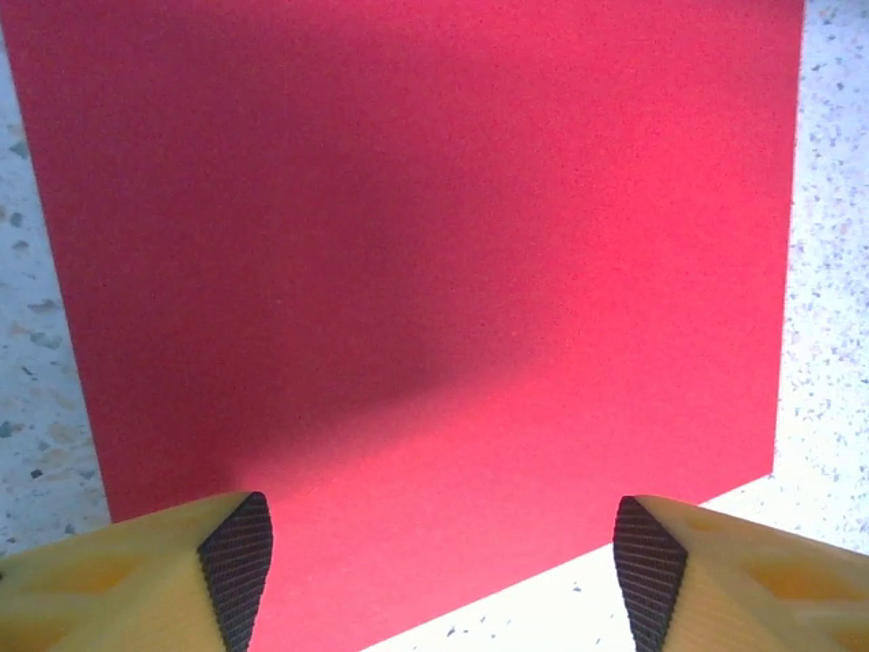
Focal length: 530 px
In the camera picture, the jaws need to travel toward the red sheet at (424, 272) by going up.
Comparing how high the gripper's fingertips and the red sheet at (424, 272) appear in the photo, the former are lower.
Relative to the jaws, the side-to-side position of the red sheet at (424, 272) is 0.4 centimeters left.
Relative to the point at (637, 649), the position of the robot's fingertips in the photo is higher.
